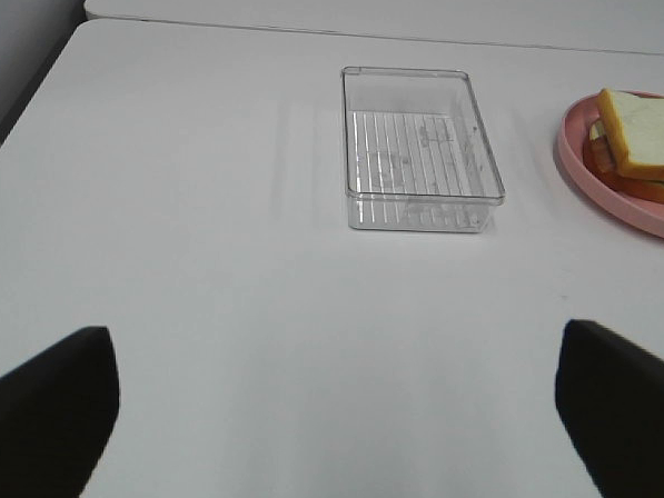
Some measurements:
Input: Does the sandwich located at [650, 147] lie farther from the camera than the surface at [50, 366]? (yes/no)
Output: Yes.
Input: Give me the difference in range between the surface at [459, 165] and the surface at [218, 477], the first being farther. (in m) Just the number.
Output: 0.203
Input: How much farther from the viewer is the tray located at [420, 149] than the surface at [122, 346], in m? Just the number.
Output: 0.163
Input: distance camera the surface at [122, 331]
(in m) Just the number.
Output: 0.400
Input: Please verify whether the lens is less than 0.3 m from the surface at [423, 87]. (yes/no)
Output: No.
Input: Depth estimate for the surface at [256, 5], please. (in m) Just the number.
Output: 0.716
